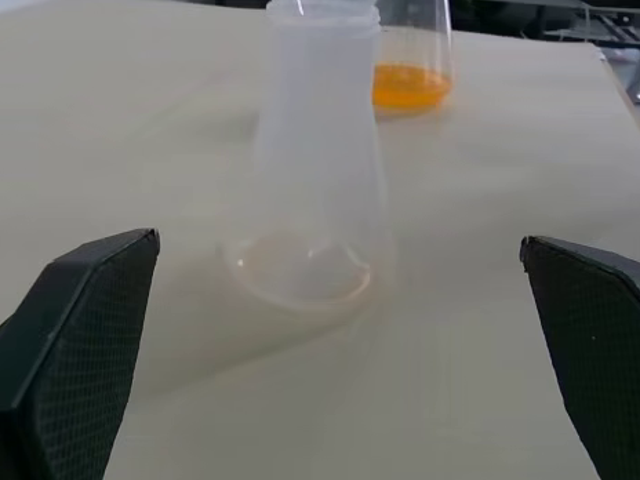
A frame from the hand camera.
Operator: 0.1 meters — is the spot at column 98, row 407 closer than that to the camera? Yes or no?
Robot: Yes.
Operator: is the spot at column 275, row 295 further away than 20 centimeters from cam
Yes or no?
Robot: Yes.
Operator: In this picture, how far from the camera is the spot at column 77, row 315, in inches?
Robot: 2.6 inches or so.
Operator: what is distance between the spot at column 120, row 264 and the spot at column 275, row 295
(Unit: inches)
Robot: Around 7.3 inches, point to point.
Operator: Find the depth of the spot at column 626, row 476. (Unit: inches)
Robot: Around 2.9 inches.
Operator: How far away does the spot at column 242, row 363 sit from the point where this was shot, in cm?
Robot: That's 23.3 centimeters.
